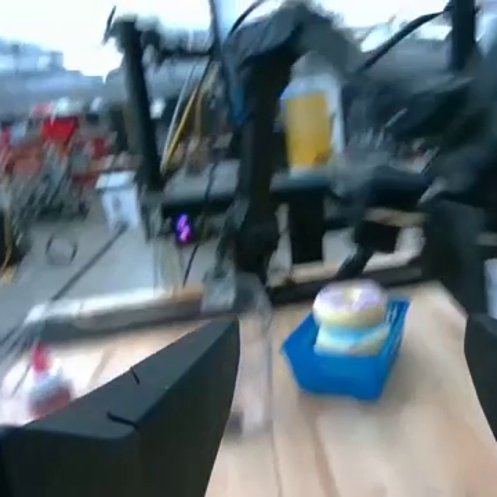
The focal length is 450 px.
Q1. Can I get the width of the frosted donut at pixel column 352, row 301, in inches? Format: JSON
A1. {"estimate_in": 3.1}

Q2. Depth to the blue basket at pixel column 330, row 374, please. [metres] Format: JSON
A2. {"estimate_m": 0.466}

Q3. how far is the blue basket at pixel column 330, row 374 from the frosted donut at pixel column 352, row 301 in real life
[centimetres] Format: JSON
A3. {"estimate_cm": 8.1}

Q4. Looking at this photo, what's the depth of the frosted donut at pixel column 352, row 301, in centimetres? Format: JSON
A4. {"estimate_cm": 48.9}

